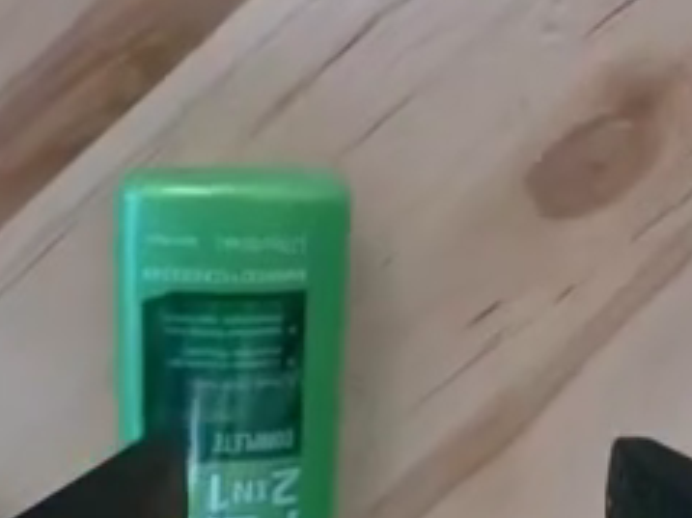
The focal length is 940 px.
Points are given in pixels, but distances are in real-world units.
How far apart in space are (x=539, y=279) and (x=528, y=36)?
46 mm

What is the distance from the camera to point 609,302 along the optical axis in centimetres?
19.2

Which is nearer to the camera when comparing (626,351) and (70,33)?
(70,33)

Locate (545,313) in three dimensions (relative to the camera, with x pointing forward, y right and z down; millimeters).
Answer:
(189, 40, 11)

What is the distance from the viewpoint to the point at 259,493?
0.508ft

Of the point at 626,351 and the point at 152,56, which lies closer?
the point at 152,56

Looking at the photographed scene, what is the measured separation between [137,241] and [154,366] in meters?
0.020

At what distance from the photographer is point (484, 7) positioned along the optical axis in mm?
175

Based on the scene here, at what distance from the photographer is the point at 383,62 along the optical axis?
0.566ft

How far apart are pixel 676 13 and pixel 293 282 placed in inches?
3.67

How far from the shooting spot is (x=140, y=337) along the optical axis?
15.1cm

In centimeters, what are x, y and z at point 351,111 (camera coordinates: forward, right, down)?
(17.3, 0.1, -2.6)

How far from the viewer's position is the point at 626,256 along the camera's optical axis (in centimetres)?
19.1

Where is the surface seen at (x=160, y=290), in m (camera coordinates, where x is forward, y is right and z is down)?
(0.149, -0.030, 0.005)

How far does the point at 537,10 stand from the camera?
0.178 meters

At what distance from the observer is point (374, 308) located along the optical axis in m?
0.181

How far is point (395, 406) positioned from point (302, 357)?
0.039 metres

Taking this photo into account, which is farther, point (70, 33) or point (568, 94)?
point (568, 94)

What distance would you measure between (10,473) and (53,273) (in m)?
0.039

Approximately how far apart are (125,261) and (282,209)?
2.7cm

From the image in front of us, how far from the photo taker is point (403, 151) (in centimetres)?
17.7
